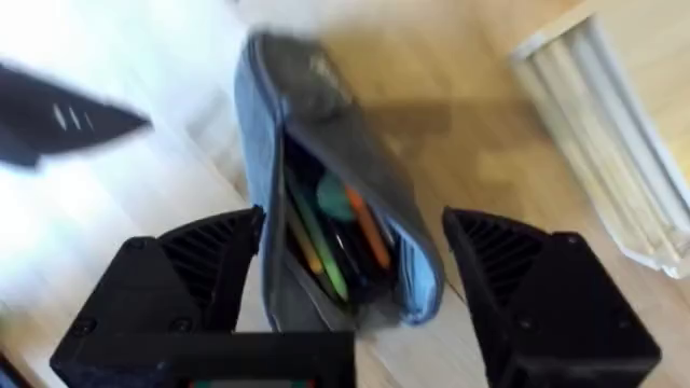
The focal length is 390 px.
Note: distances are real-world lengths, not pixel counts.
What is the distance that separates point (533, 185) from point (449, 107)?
0.09 meters

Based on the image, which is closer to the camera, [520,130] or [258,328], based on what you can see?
[520,130]

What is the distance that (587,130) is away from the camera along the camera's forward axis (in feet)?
0.92

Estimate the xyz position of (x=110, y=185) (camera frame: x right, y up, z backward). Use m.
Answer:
(-0.213, 0.002, -0.352)

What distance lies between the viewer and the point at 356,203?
0.29 m

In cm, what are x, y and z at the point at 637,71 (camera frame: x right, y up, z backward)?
(18.0, 7.3, -24.6)

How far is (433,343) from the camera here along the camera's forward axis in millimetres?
341

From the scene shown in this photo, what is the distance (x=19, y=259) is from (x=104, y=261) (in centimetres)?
8.4

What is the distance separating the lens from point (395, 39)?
0.31 m

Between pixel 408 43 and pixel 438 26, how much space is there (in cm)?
2.6

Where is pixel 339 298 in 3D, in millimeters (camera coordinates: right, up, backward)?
(-8, -84, -302)

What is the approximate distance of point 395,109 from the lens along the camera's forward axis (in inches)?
12.63

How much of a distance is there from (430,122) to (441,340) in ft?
0.61

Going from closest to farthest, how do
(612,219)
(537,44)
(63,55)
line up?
1. (537,44)
2. (612,219)
3. (63,55)

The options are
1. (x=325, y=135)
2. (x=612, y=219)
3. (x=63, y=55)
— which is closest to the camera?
(x=325, y=135)

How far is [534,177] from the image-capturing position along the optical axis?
1.043 feet

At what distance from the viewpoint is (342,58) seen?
31.9 centimetres

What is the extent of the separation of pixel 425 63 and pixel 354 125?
9.6 centimetres

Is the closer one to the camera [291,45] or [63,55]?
[291,45]

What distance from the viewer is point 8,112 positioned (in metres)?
0.20

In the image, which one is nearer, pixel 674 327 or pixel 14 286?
pixel 674 327

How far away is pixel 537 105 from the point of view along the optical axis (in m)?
0.31

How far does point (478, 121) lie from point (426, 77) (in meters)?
0.06
